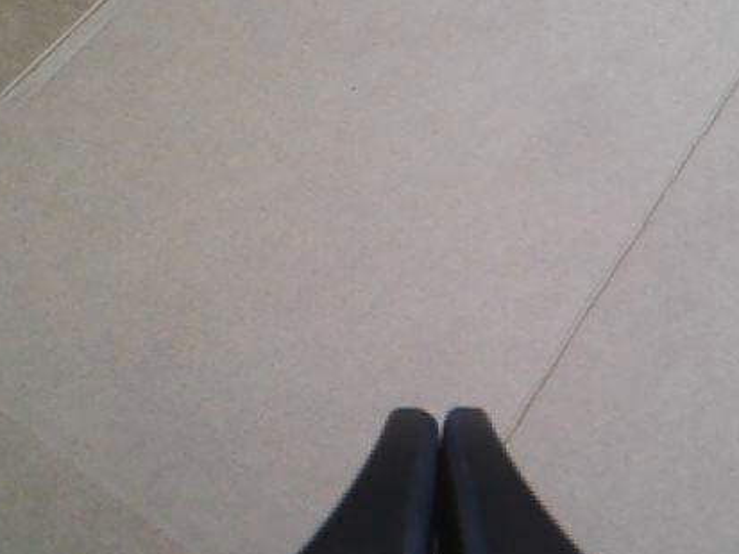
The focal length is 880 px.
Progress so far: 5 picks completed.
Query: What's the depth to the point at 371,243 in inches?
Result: About 10.4 inches.
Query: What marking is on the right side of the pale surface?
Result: A thin, dark line runs diagonally across it.
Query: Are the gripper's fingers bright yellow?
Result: No, they're dark, almost black.
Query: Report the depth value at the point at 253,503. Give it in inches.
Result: About 9.4 inches.
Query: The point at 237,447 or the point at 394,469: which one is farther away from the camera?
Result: The point at 237,447.
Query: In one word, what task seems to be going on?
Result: Unclear
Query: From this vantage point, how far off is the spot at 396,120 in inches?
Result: About 11.0 inches.
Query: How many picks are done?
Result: 5 picks
